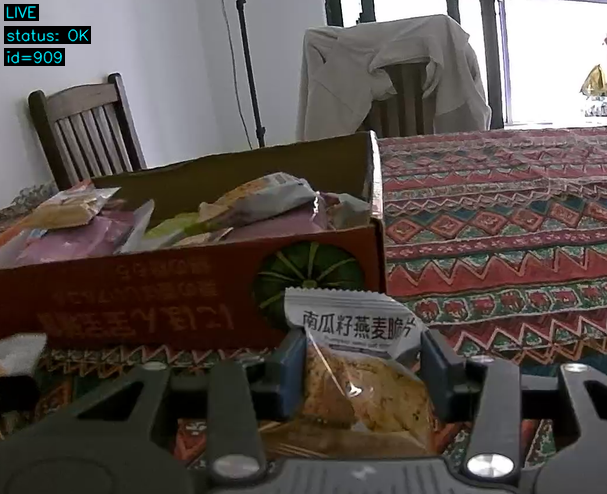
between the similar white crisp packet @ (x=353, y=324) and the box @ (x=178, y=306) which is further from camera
box
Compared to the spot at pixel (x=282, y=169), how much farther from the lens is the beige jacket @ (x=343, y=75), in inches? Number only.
28.2
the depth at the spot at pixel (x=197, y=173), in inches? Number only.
17.3
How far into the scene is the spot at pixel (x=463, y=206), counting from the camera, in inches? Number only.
14.9
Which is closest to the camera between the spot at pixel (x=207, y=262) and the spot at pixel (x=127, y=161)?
spot at pixel (x=207, y=262)
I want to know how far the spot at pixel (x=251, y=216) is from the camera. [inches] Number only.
9.8
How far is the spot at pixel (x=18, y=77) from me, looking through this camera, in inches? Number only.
31.6
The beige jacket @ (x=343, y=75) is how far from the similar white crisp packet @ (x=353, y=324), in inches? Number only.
44.1
